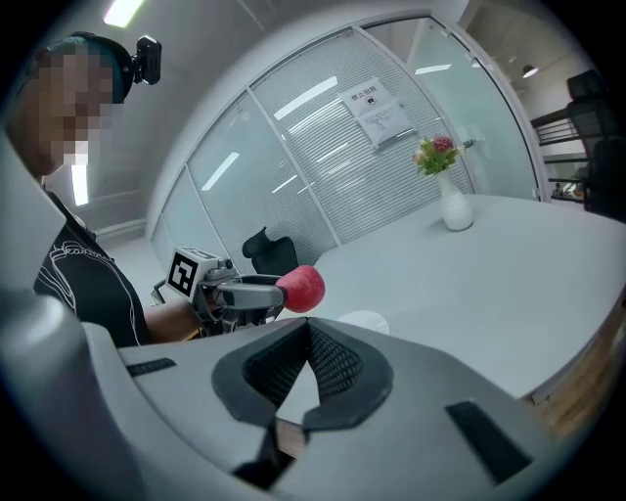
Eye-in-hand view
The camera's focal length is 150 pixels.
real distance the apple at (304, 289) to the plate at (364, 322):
20.3 centimeters
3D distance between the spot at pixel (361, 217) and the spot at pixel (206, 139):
180.6 centimeters
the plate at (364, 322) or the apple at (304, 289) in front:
the apple
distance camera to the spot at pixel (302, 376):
25.3 centimeters
